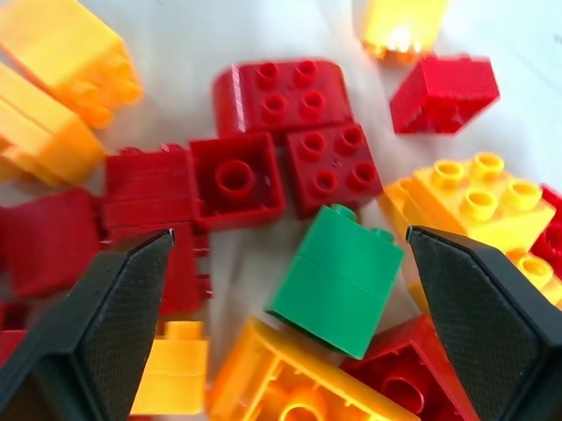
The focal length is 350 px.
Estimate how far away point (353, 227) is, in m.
0.115
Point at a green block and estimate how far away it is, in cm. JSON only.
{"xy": [332, 294], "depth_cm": 10.7}
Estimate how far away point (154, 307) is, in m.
0.085
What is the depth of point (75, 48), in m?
0.117
